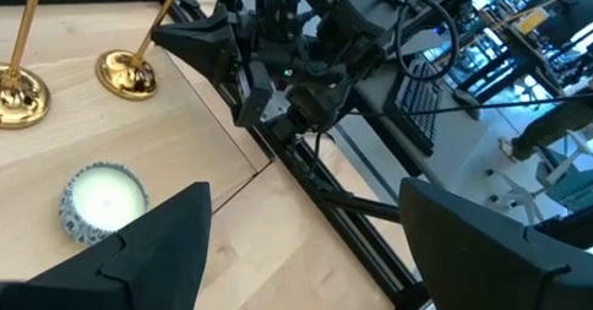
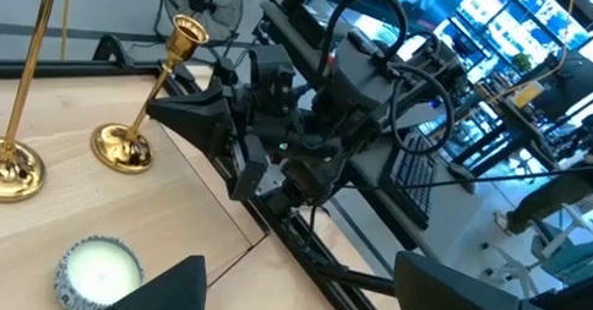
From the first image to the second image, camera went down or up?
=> Up
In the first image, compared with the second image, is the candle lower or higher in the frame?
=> Higher
